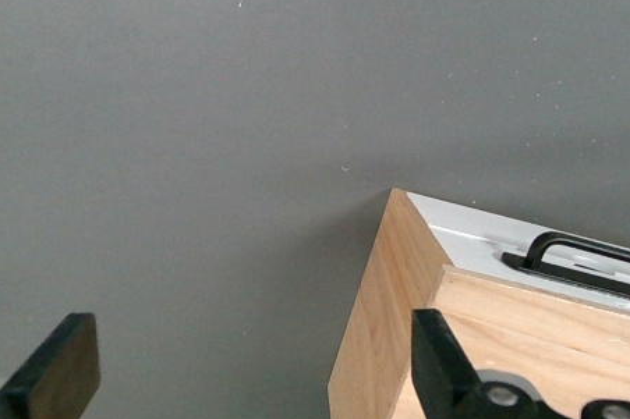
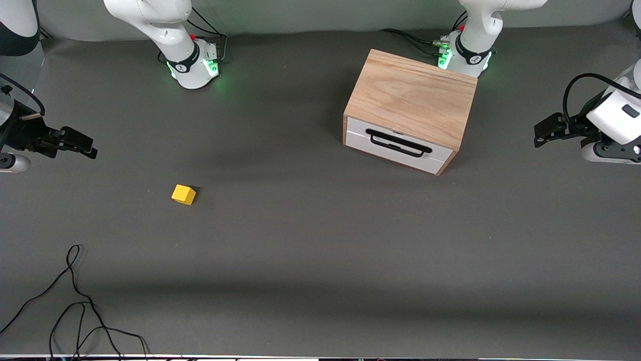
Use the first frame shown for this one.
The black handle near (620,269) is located 40.8 centimeters from the end effector's fingertips.
